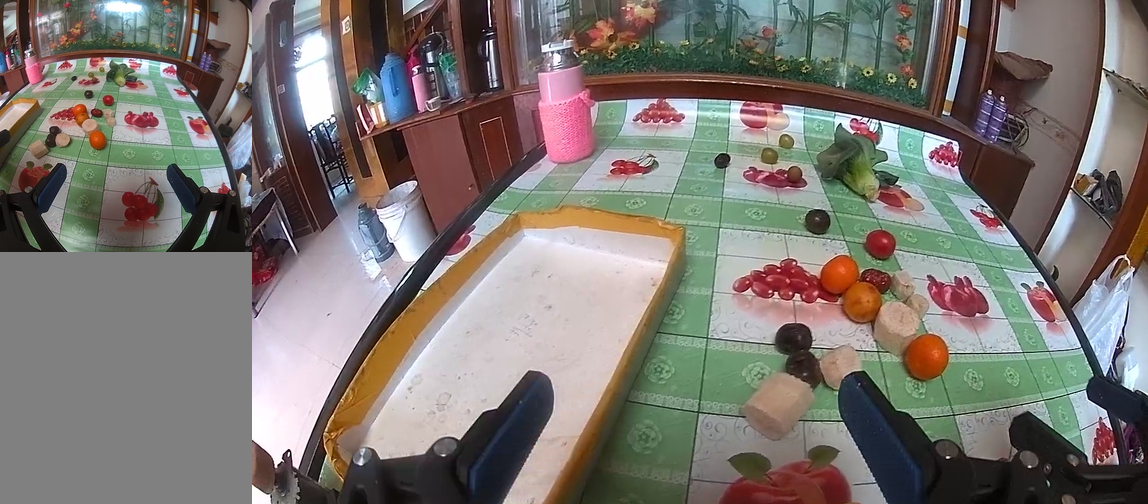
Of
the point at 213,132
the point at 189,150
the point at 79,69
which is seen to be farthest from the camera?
the point at 79,69

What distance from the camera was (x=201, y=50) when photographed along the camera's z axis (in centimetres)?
102.9

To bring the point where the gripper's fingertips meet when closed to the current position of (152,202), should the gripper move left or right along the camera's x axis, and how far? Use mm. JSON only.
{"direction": "right", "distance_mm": 55}

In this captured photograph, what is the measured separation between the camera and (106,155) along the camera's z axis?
0.219 metres

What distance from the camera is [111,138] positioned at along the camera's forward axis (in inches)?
9.80

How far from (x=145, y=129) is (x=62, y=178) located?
218 mm

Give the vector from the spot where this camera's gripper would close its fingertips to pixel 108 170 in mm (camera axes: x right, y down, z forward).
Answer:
(-20, 37, 69)

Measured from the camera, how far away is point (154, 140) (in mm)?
256

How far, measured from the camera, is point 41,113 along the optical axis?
28.7 cm

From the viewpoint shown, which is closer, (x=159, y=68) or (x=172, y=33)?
(x=159, y=68)

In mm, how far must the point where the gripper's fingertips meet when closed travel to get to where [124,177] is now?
78

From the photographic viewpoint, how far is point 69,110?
0.302 metres

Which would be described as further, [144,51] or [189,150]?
[144,51]

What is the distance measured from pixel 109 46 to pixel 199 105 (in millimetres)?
1148

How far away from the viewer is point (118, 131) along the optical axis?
26.5 centimetres

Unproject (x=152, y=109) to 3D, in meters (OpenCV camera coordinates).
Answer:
(0.076, -0.049, 0.338)

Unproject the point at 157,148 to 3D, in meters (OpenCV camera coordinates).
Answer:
(0.067, 0.047, 0.241)

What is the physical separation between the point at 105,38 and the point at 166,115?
1.228m

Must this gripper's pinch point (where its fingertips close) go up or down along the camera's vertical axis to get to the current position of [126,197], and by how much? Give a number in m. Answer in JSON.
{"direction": "down", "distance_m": 0.073}

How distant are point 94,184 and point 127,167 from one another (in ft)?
0.213

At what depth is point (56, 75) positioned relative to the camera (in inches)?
19.48

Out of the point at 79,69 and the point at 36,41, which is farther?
the point at 36,41

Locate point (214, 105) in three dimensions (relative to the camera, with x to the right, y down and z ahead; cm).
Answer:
(126.0, -29.7, 132.7)

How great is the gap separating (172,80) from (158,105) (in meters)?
0.260

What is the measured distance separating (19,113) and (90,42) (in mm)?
1188

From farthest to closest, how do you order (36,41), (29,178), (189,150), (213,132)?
1. (36,41)
2. (213,132)
3. (189,150)
4. (29,178)

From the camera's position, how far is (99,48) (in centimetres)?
108.5
